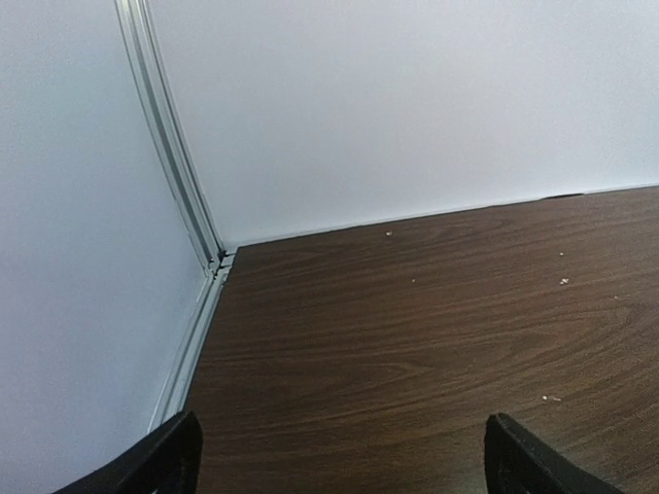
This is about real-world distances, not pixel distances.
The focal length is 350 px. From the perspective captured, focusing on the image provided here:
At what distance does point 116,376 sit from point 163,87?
0.345 m

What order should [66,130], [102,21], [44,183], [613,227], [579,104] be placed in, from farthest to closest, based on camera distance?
[579,104] > [613,227] > [102,21] > [66,130] > [44,183]

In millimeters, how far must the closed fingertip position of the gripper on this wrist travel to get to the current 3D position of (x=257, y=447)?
155

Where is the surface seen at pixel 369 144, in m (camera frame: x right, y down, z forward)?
(0.039, -0.142, 0.421)

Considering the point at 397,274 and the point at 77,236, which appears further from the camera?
the point at 397,274

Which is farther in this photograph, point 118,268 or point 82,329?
point 118,268

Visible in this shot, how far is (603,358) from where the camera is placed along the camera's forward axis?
0.210 metres

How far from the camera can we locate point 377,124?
0.409 m

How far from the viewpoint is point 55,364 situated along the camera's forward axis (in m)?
0.177

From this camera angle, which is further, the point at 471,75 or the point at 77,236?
the point at 471,75

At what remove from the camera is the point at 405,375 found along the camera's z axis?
0.813ft

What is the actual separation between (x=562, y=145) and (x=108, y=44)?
23.74 inches

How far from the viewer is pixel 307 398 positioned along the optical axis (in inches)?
9.61

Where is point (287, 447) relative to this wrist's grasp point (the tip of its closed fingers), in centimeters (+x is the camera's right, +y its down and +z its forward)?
(-3.6, 7.6, 11.8)

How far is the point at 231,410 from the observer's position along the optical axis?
0.798ft

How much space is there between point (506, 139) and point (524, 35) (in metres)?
0.150

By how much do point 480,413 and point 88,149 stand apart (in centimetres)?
39.6

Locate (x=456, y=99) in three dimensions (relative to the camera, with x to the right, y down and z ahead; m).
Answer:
(0.150, -0.200, 0.391)

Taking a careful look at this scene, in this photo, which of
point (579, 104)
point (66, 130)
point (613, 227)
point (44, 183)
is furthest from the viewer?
point (579, 104)

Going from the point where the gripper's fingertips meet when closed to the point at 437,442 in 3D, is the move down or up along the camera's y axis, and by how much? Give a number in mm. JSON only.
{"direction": "down", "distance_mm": 66}

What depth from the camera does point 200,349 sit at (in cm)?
30.6

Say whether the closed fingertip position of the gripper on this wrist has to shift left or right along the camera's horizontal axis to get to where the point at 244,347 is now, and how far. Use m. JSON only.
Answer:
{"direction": "left", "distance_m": 0.087}

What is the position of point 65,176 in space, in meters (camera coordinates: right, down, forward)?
(-0.232, -0.069, 0.226)

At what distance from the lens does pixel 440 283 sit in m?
0.328

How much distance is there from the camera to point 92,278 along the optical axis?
24.6 centimetres

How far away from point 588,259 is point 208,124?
483 millimetres

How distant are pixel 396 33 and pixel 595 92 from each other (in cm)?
30.8
